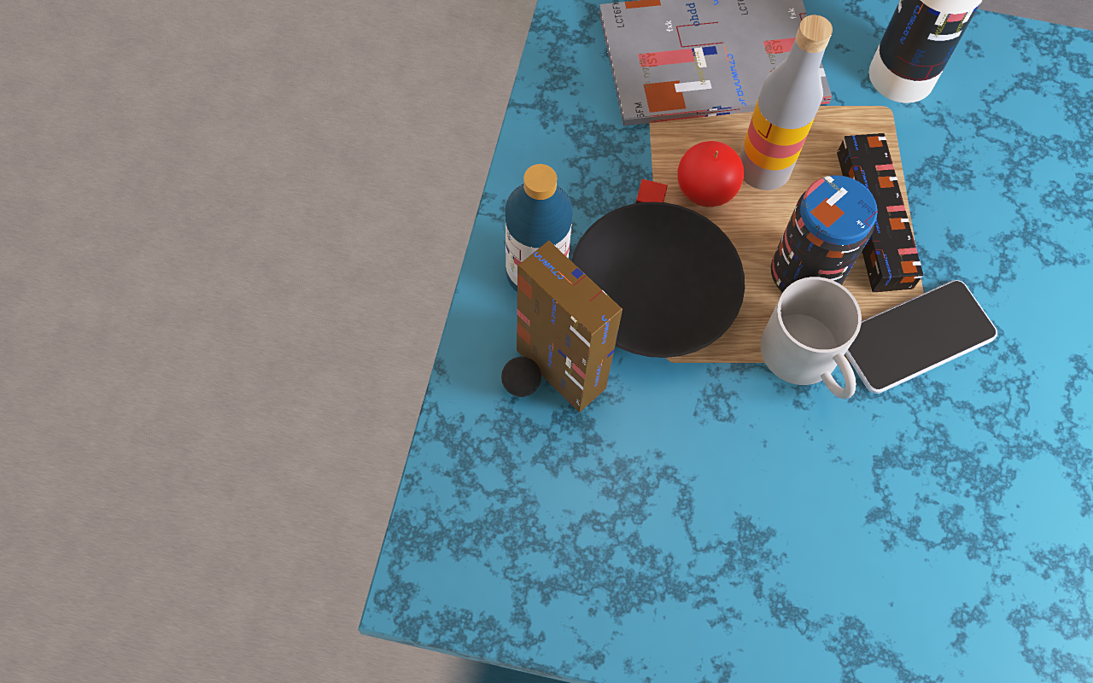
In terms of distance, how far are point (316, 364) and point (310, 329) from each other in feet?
0.219

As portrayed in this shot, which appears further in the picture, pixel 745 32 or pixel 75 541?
pixel 75 541

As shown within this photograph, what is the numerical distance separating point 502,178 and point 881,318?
1.406ft

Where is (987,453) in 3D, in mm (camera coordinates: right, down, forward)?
(436, 111, 1106)

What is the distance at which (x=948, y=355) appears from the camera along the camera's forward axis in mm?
1140

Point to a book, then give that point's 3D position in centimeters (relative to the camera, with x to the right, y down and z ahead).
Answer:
(697, 55), at (17.3, -32.8, 128.2)

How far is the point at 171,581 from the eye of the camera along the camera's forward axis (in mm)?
1731

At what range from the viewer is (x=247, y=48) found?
7.062 feet

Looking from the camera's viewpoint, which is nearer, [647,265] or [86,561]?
[647,265]

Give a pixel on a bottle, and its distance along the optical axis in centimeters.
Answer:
(786,108), 109.5 centimeters

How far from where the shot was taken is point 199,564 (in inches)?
68.63

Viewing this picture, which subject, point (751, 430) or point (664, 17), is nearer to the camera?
point (751, 430)

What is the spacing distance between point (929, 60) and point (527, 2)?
1164 mm

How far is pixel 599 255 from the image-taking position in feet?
3.822

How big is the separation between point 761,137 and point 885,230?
0.539 feet

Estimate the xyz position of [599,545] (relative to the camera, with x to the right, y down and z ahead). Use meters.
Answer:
(0.050, 0.193, 1.057)

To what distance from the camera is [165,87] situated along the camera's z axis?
211.0 centimetres

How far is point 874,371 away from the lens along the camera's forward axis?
1.130 metres

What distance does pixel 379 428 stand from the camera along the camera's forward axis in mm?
1844
